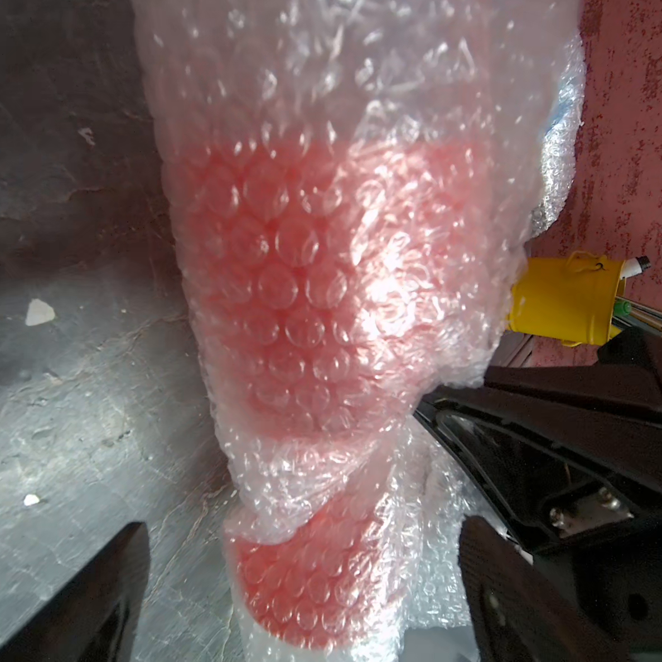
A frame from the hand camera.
Q: The bubble wrap sleeve at pixel x=351, y=114 is the target. How far do I shift sideways and vertically to align? Report lengths in inches. Roughly is fine. Write numbers in words.
A: zero inches to the right, then four inches up
